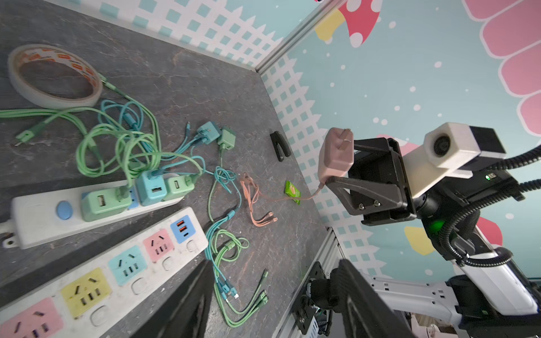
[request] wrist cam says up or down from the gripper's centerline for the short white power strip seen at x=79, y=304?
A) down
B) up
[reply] A
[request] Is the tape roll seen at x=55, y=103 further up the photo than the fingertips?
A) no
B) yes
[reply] B
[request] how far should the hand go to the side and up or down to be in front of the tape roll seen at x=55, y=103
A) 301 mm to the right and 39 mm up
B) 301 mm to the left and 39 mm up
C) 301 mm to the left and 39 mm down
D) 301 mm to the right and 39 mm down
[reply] B
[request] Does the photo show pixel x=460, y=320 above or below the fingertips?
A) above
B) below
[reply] B
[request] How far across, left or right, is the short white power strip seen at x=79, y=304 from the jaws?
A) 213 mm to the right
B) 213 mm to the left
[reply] B
